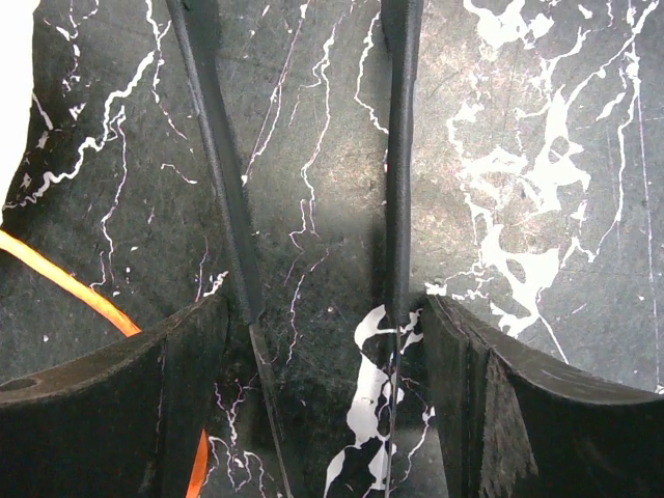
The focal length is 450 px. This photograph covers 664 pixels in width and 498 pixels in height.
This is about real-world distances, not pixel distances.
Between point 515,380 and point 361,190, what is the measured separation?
0.297ft

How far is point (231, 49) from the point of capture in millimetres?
151

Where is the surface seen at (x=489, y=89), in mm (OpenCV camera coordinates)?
(53, -53, 148)

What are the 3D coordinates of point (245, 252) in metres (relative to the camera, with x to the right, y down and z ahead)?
(-0.029, 0.001, 0.151)

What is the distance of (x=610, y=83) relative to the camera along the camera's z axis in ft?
0.481

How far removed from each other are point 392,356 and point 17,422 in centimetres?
11.6

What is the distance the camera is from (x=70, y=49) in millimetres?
153

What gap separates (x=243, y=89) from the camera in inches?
5.97

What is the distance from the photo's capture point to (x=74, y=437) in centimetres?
6.4

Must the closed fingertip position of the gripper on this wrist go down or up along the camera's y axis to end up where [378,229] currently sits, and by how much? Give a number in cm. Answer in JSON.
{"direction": "up", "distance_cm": 2.5}

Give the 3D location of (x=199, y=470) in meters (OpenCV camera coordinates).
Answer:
(-0.045, 0.075, 0.152)

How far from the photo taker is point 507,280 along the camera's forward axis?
15.0cm

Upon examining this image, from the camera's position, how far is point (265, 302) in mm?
154

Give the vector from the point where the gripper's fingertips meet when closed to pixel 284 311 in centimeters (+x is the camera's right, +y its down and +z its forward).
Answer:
(-1.3, 0.3, 0.4)

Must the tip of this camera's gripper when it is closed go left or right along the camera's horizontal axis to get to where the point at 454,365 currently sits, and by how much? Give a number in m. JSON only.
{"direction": "right", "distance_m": 0.032}

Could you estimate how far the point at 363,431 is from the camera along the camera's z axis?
0.154 metres

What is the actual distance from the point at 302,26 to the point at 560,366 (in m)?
0.129

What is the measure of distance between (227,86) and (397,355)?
10.7 centimetres

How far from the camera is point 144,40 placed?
0.499 ft

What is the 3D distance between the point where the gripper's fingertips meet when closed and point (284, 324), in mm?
16

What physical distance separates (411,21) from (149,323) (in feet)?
0.438

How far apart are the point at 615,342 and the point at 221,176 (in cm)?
14.5
